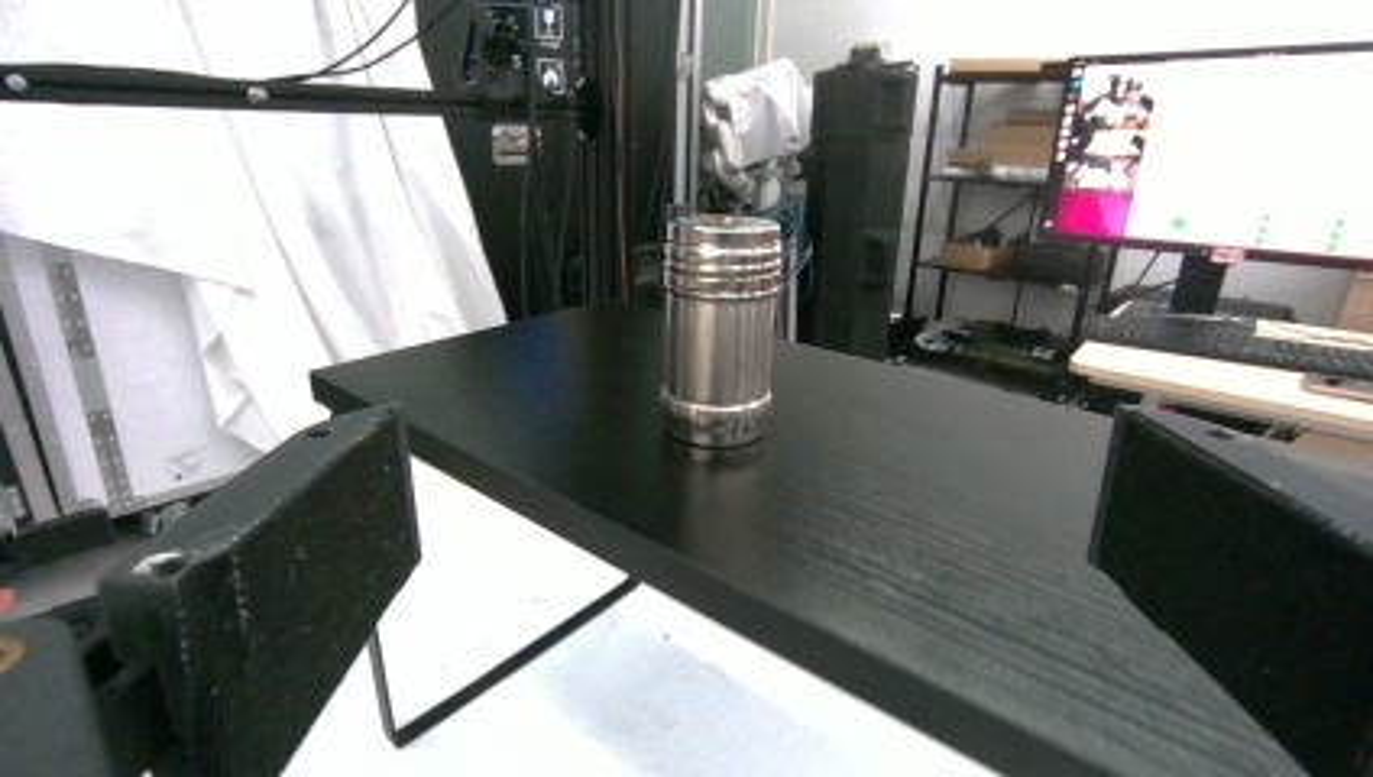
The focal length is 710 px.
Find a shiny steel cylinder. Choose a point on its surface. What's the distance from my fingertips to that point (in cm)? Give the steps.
Where the fingertips would meet: at (741, 427), depth ≈ 11.2 cm
Shiny steel cylinder: at (723, 254), depth ≈ 23.3 cm
Forward = object depth − fingertip depth = 23.3 − 11.2 = 12.1 cm
Right of the fingertips ≈ 0.4 cm
Down from the fingertips ≈ -5.0 cm
Total distance = √(forward² + right² + down²) = √(12.1² + 0.4² + (-5.0)²) = 13.1 cm
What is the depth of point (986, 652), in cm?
16.1
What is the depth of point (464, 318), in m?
1.998
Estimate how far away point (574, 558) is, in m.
0.561
